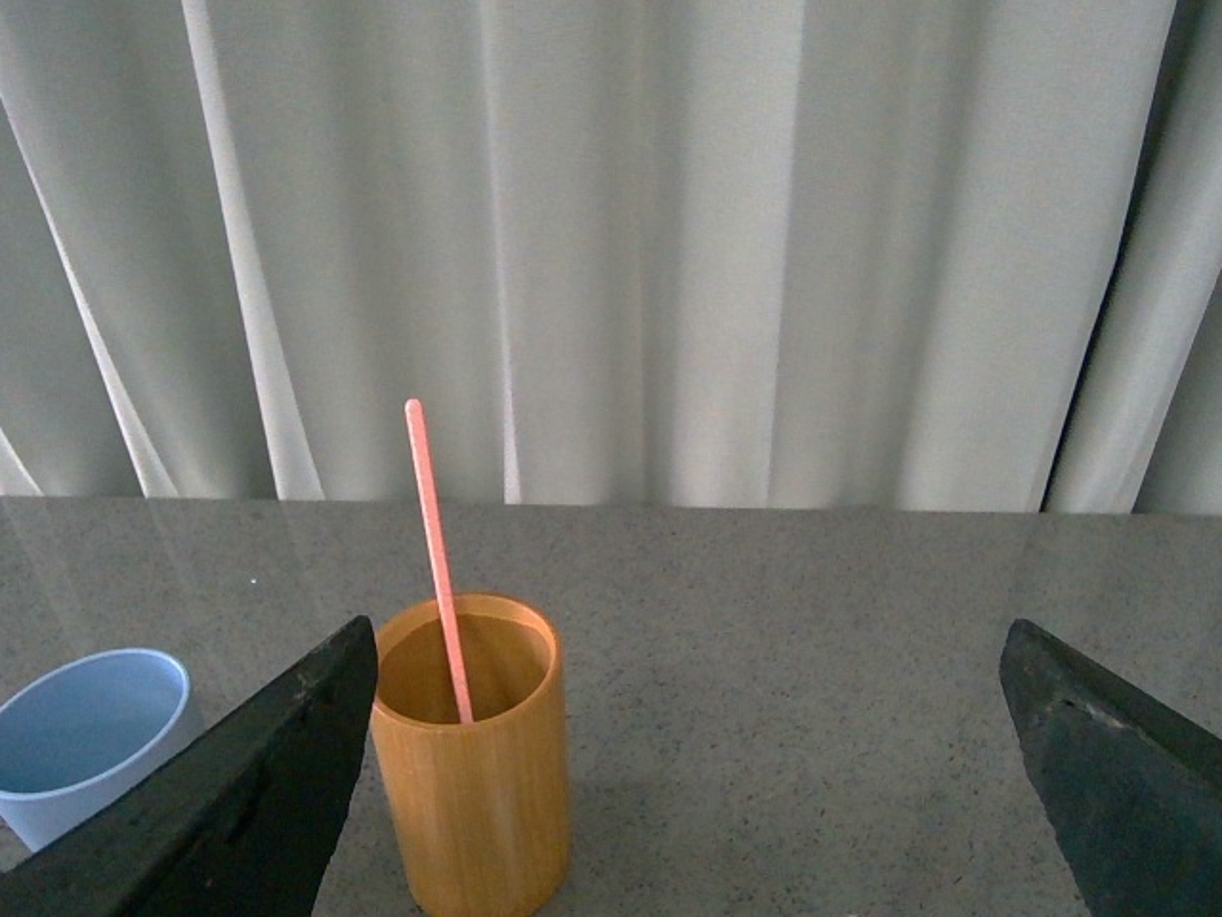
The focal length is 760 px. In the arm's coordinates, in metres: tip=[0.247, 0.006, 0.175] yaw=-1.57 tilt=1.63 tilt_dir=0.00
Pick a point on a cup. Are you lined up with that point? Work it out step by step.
Cup: at (478, 791)
Going straight down, the gripper lands: below the picture
Offset right in the picture ~ -0.065 m
Offset up in the picture ~ 0.125 m
Picture right, in the arm's axes = (cos(yaw), sin(yaw)) = (cos(-1.57), sin(-1.57)) = (0.001, -1.000)
Picture up, in the arm's axes = (-sin(yaw), cos(yaw)) = (1.000, 0.001)
Move = offset right * picture right + offset up * picture up = -0.065 * (0.001, -1.000) + 0.125 * (1.000, 0.001) = (0.125, 0.065) m
Goal = tip + move = (0.247, 0.006) + (0.125, 0.065) = (0.372, 0.071) m
Distance to move = sqrt(0.125**2 + 0.065**2) = 0.141 m
Lined up (within 0.02 m)? 0.141 >= 0.02, so no
